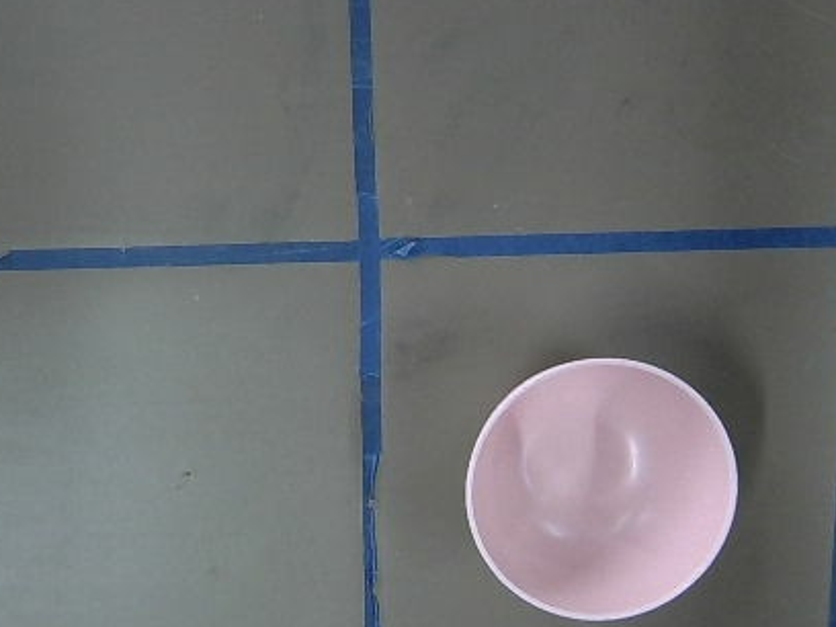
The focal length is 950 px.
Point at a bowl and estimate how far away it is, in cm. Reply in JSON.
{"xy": [601, 470], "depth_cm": 47.0}
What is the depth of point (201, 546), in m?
0.48
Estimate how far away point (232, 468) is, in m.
0.47
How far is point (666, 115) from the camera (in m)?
0.45
